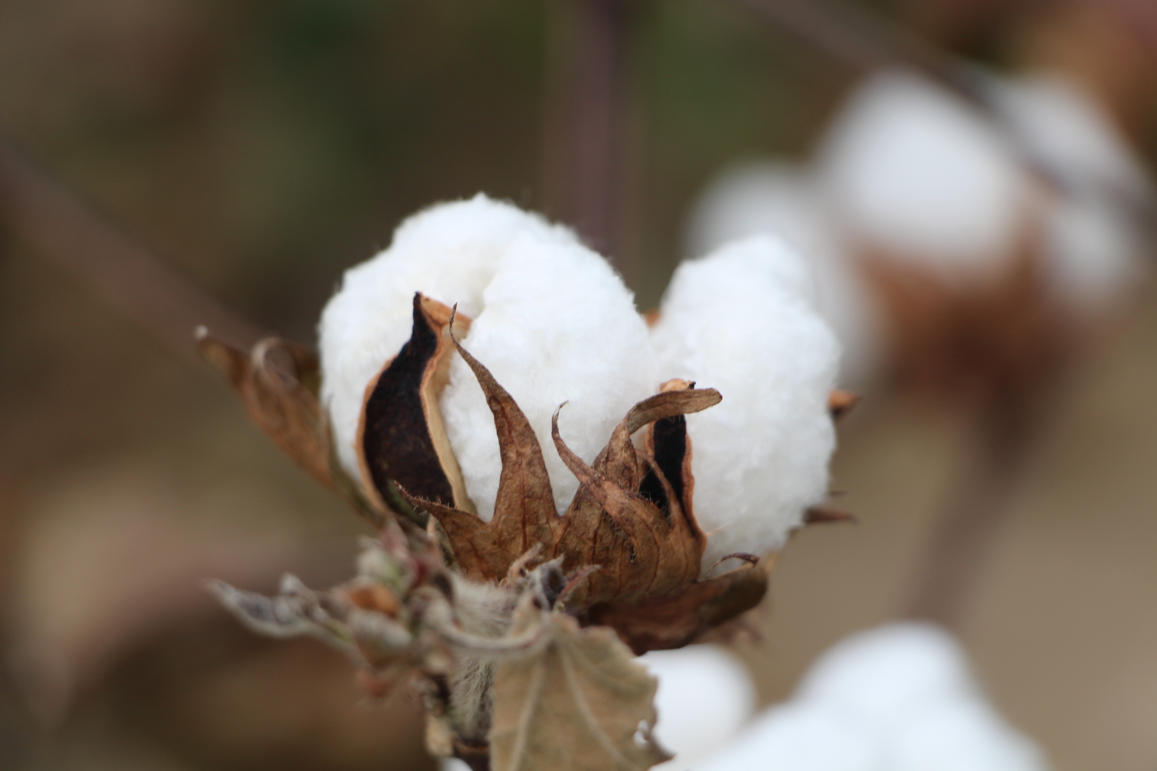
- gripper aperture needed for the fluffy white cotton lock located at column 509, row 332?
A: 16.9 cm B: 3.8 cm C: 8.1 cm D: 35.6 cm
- B: 3.8 cm
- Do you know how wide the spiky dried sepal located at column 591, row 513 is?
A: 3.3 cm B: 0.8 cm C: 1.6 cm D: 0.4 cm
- A: 3.3 cm
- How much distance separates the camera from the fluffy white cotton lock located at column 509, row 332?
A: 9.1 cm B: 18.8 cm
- B: 18.8 cm
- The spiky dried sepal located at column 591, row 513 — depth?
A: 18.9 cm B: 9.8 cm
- A: 18.9 cm
